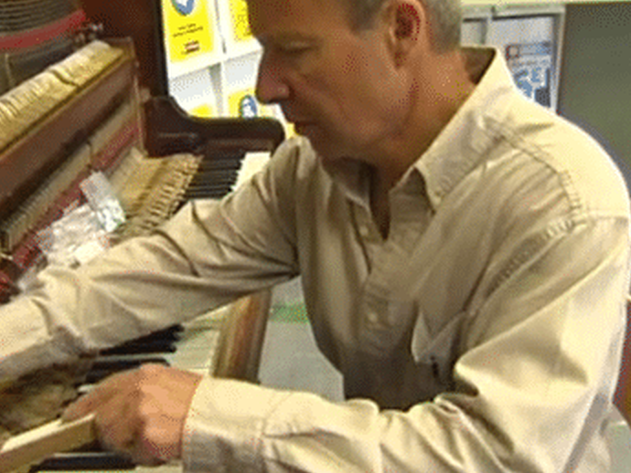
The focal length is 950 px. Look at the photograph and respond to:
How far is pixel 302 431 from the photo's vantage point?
924mm

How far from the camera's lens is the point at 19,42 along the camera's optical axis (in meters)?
1.73

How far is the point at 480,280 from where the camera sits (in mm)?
1078

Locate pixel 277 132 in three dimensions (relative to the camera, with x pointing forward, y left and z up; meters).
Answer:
(2.25, 0.09, 0.25)

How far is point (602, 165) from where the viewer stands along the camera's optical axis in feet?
3.47

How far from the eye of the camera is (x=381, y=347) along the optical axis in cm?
121

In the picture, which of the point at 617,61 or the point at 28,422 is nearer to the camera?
the point at 28,422

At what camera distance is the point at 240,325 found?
1.45m

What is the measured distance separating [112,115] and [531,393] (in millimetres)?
1324

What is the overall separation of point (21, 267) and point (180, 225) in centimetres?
25

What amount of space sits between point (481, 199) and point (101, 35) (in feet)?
4.43

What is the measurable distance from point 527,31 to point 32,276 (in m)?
3.13

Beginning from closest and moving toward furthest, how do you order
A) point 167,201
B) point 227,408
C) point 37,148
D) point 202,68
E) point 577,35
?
point 227,408 → point 37,148 → point 167,201 → point 202,68 → point 577,35

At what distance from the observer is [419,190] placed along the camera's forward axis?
1.12 metres

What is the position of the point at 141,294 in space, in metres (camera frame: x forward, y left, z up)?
(1.32, 0.25, -0.08)

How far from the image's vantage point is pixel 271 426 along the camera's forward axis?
3.04 ft

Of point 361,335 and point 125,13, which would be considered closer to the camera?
point 361,335

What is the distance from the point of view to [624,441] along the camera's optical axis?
8.75 ft

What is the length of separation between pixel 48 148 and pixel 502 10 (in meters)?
2.92

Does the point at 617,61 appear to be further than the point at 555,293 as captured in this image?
Yes

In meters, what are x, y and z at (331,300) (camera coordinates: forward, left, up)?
(1.25, -0.02, -0.08)

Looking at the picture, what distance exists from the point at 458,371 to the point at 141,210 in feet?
3.19

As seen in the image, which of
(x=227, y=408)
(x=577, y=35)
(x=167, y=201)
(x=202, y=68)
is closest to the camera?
(x=227, y=408)
